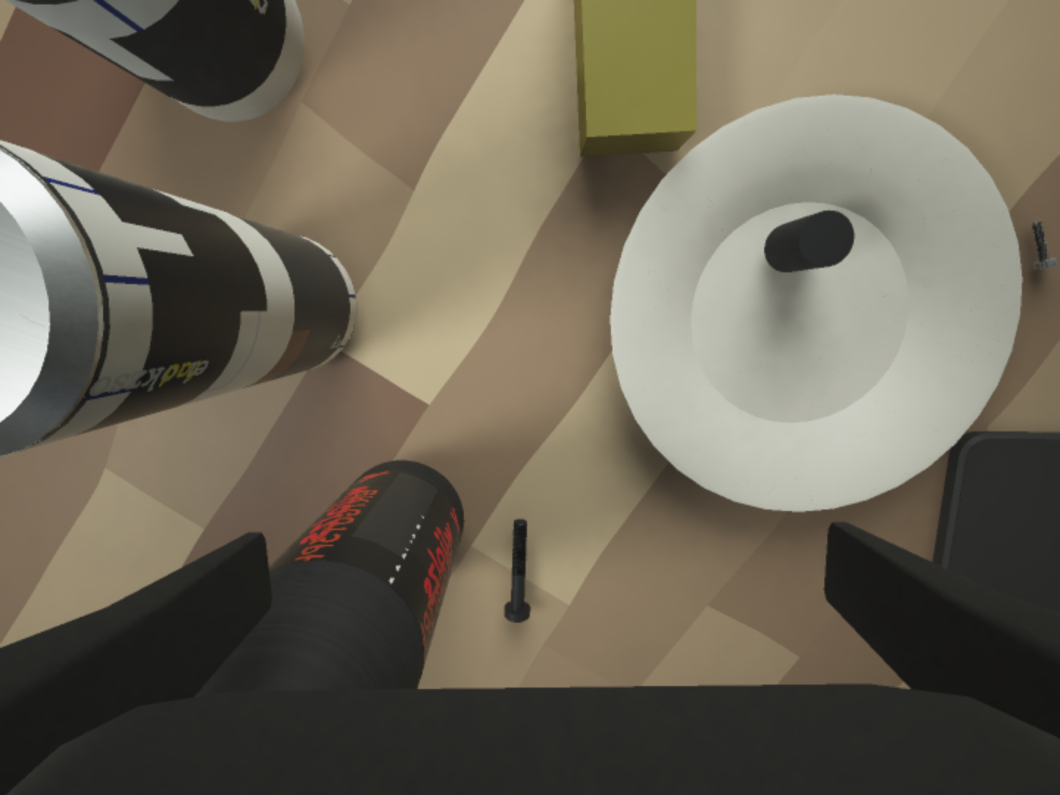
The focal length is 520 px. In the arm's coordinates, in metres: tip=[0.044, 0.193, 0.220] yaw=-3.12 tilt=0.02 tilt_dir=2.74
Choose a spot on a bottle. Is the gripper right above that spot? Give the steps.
Bottle: at (357, 589)
Spot straight below the gripper: (535, 423)
Error right in the image ≈ -0.044 m
Error up in the image ≈ -0.017 m
Image right, in the arm's axes = (cos(yaw), sin(yaw)) = (cos(-3.12), sin(-3.12)) = (-1.000, -0.022)
Image up, in the arm's axes = (-sin(yaw), cos(yaw)) = (0.022, -1.000)
Move = error right × image right + error up × image up = -0.044 × (-1.000, -0.022) + (-0.017) × (0.022, -1.000) = (0.044, 0.018) m
Target = tip + move = (0.044, 0.193) + (0.044, 0.018) = (0.088, 0.211) m
Length of the move = √(0.044² + 0.018²) = 0.048 m
Lined up (within 0.02 m)? 0.048 ≥ 0.02, so no
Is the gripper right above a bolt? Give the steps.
Bolt: at (518, 576)
Spot straight below the gripper: (535, 423)
Error right in the image ≈ -0.008 m
Error up in the image ≈ -0.063 m
Image right, in the arm's axes = (cos(yaw), sin(yaw)) = (cos(-3.12), sin(-3.12)) = (-1.000, -0.022)
Image up, in the arm's axes = (-sin(yaw), cos(yaw)) = (0.022, -1.000)
Move = error right × image right + error up × image up = -0.008 × (-1.000, -0.022) + (-0.063) × (0.022, -1.000) = (0.007, 0.063) m
Target = tip + move = (0.044, 0.193) + (0.007, 0.063) = (0.051, 0.256) m
Length of the move = √(0.007² + 0.063²) = 0.063 m
Lined up (within 0.02 m)? 0.063 ≥ 0.02, so no
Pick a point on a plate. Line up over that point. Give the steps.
Plate: at (817, 342)
Spot straight below the gripper: (535, 423)
Error right in the image ≈ 0.114 m
Error up in the image ≈ 0.032 m
Image right, in the arm's axes = (cos(yaw), sin(yaw)) = (cos(-3.12), sin(-3.12)) = (-1.000, -0.022)
Image up, in the arm's axes = (-sin(yaw), cos(yaw)) = (0.022, -1.000)
Move = error right × image right + error up × image up = 0.114 × (-1.000, -0.022) + 0.032 × (0.022, -1.000) = (-0.113, -0.035) m
Target = tip + move = (0.044, 0.193) + (-0.113, -0.035) = (-0.069, 0.158) m
Length of the move = √((-0.113)² + (-0.035)²) = 0.118 m
Lined up already (within 0.02 m)? 0.118 ≥ 0.02, so no
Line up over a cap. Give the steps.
Cap: at (810, 242)
Spot straight below the gripper: (535, 423)
Error right in the image ≈ 0.094 m
Error up in the image ≈ 0.068 m
Image right, in the arm's axes = (cos(yaw), sin(yaw)) = (cos(-3.12), sin(-3.12)) = (-1.000, -0.022)
Image up, in the arm's axes = (-sin(yaw), cos(yaw)) = (0.022, -1.000)
Move = error right × image right + error up × image up = 0.094 × (-1.000, -0.022) + 0.068 × (0.022, -1.000) = (-0.093, -0.070) m
Target = tip + move = (0.044, 0.193) + (-0.093, -0.070) = (-0.049, 0.123) m
Length of the move = √((-0.093)² + (-0.070)²) = 0.116 m
Lined up already (within 0.02 m)? 0.116 ≥ 0.02, so no
